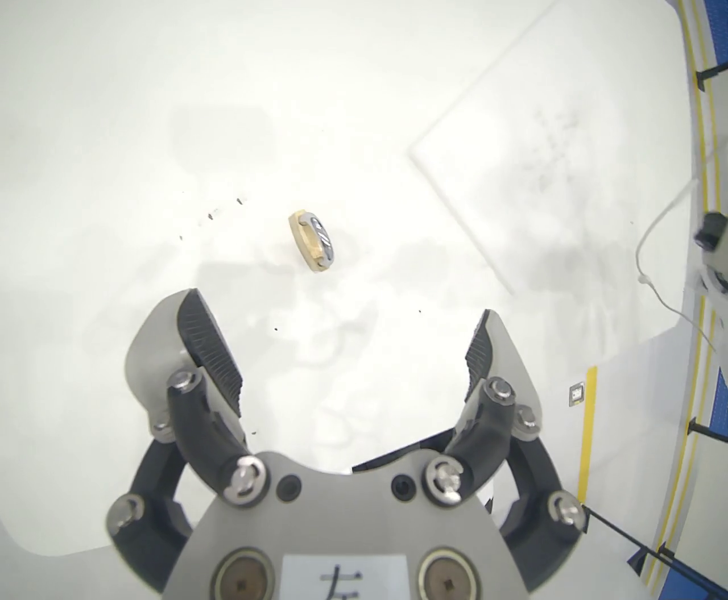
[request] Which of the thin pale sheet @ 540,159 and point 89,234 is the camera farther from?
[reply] The thin pale sheet @ 540,159 is farther.
